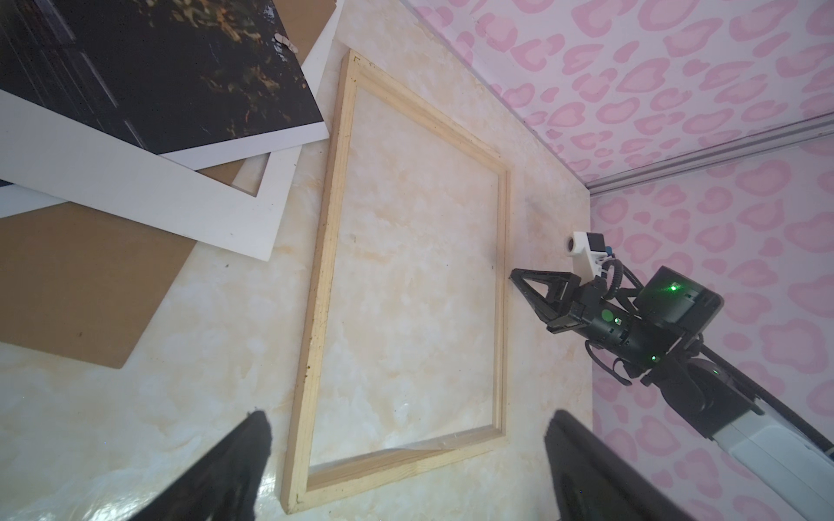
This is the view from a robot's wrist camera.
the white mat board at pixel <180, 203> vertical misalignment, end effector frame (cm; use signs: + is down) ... -2.2
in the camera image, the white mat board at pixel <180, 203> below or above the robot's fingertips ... above
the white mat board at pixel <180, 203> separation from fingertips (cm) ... 24.1
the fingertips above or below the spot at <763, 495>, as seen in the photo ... above
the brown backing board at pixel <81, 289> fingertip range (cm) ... 24.1
